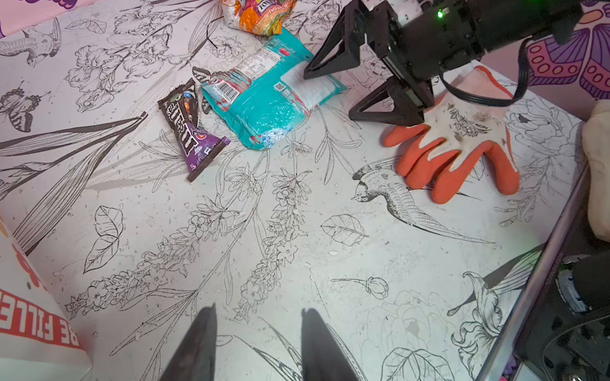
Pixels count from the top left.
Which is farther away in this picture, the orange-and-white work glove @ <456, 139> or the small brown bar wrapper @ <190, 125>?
The orange-and-white work glove.
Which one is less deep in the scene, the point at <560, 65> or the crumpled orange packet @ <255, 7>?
The crumpled orange packet @ <255, 7>.
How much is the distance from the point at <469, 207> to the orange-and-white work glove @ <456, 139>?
About 3.1 inches.
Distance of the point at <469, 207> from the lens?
About 14.7 inches.
